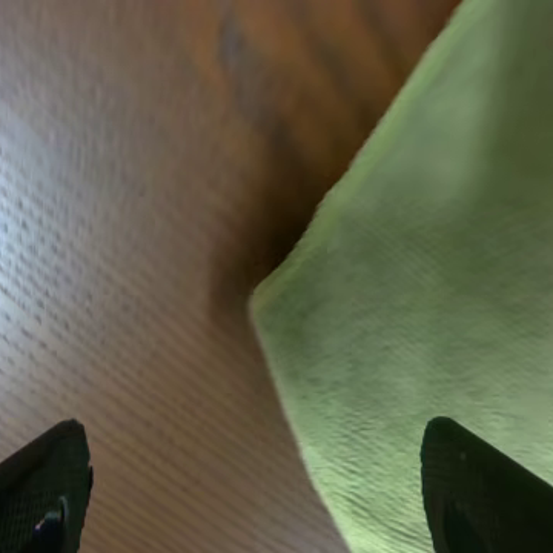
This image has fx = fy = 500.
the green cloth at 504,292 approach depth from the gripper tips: 5.7cm
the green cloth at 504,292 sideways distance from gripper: right: 7.4cm
